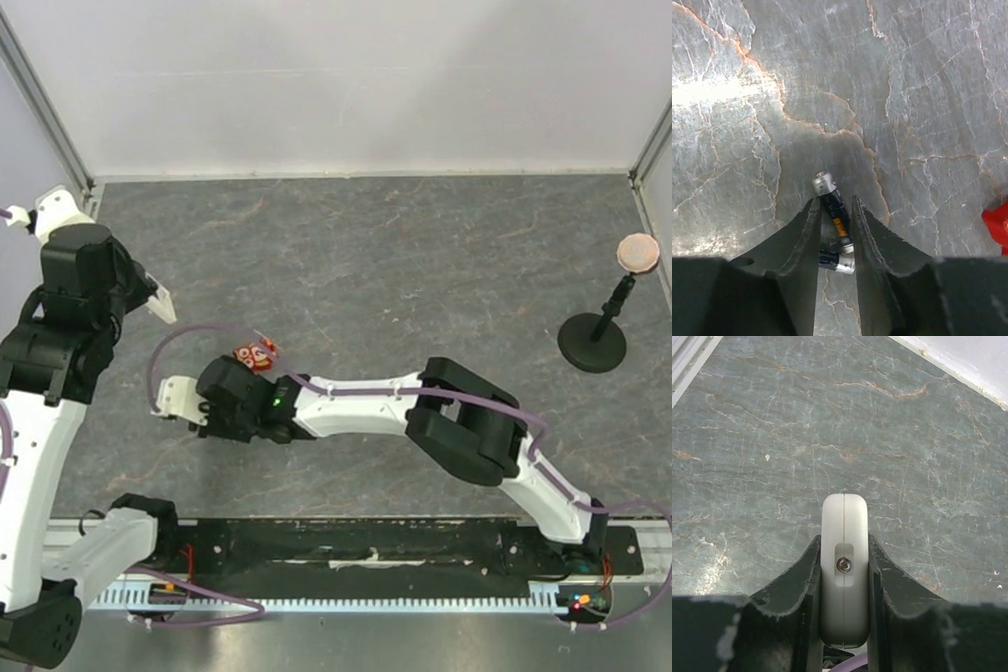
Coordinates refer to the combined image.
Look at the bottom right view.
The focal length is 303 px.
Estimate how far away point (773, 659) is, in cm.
5.1
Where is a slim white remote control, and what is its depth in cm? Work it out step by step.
Pixel: (844, 539)
Endpoints: (845, 493), (845, 645)
Size in the image = 645 - 493 = 152 px
Physical size: about 5.4 cm
Distance from the camera = focal length * physical size / size in the image = 303 * 5.4 / 152 = 10.8 cm
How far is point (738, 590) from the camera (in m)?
0.406
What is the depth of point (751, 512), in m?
0.432
